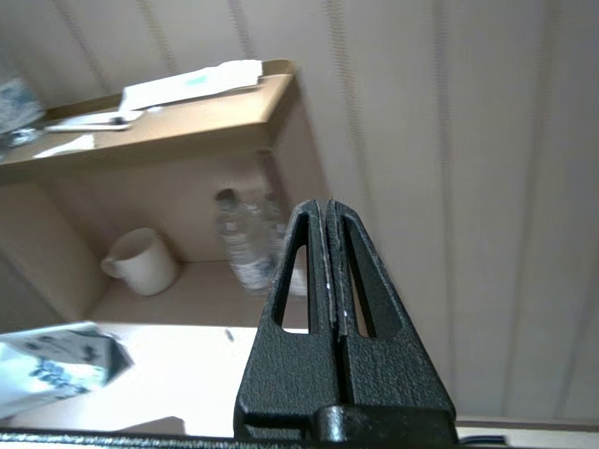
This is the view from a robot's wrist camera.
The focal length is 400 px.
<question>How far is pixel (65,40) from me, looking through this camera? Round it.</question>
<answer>0.58 m</answer>
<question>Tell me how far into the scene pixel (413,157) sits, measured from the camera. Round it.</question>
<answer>0.67 m</answer>
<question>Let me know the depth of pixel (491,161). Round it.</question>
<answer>0.65 m</answer>
